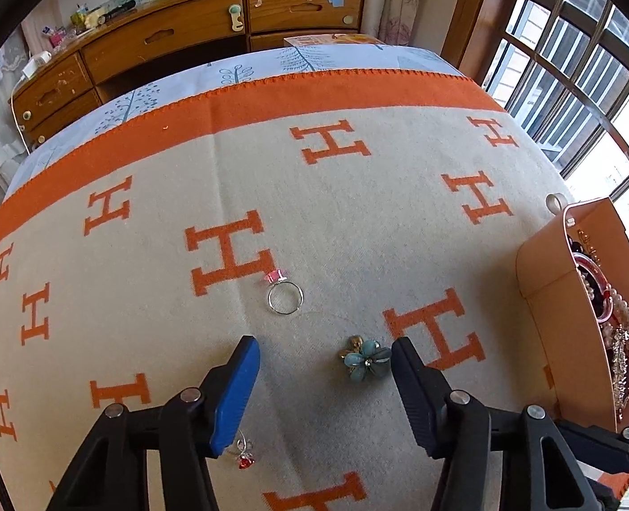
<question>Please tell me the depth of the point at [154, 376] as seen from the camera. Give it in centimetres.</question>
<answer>It's roughly 11.4 centimetres from the lens.</answer>
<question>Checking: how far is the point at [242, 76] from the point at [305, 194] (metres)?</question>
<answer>About 0.189 metres.</answer>
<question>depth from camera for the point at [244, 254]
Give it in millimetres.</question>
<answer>146 millimetres, roughly.</answer>
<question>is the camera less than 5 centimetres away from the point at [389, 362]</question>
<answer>no</answer>
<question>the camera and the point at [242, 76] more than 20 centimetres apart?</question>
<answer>yes</answer>
